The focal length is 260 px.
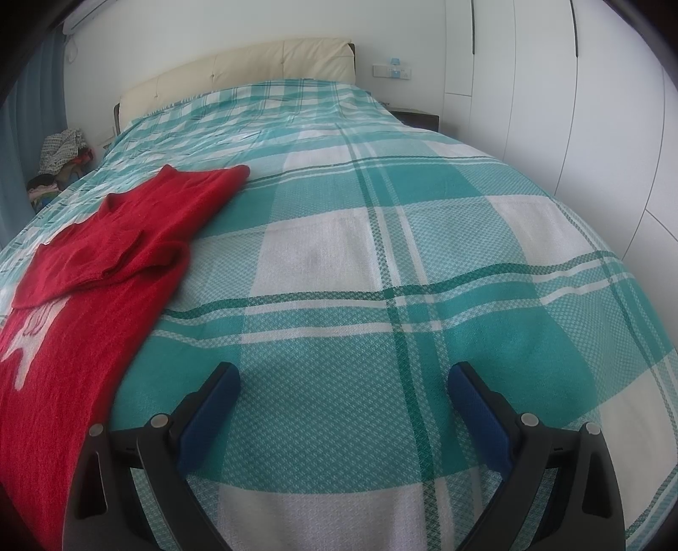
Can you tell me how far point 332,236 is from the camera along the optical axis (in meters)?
0.171

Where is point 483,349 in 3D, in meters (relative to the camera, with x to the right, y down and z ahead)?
(0.065, 0.027, 0.105)

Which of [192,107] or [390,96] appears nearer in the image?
[192,107]

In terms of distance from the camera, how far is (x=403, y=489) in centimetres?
6.8

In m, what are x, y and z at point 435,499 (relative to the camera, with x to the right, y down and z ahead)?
(0.032, 0.070, 0.063)

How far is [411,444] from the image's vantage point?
0.080 metres

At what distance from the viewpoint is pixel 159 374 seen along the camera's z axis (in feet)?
0.330

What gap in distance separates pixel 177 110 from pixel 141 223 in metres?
1.427

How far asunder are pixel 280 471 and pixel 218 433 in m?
0.029

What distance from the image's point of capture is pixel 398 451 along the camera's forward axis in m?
0.078

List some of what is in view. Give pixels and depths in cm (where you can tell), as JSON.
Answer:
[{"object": "cream headboard", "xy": [254, 68]}, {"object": "sweater", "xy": [98, 263]}, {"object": "bedspread", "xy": [381, 254], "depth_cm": 15.5}]

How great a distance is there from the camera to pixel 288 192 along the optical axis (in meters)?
0.221

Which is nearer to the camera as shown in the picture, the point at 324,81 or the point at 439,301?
the point at 439,301

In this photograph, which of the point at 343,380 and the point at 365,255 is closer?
the point at 343,380

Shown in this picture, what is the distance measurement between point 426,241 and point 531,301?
0.076 metres

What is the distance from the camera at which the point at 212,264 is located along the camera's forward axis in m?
0.165

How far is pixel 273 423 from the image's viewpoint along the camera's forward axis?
8.8 cm

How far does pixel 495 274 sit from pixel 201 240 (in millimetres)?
213
